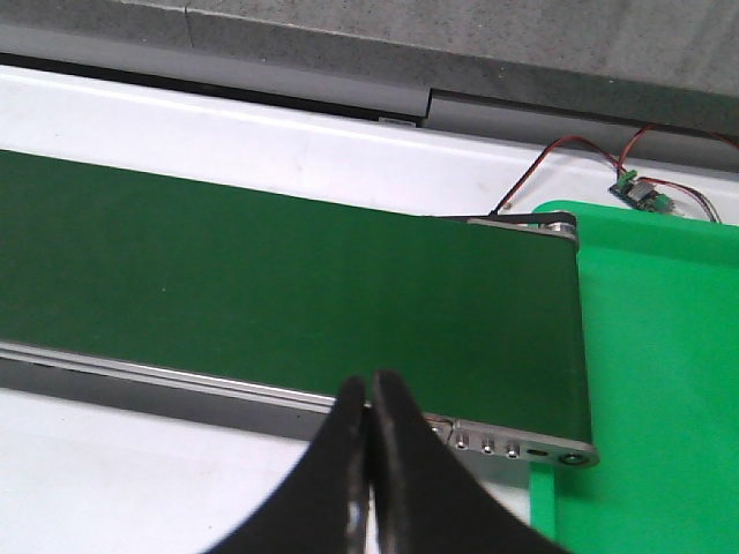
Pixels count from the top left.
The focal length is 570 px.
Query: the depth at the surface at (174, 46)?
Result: around 0.527m
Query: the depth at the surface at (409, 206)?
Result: around 0.504m
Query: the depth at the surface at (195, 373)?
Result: around 0.322m
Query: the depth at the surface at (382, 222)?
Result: around 0.400m
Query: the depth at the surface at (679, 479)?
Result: around 0.366m
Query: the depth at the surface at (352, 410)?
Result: around 0.094m
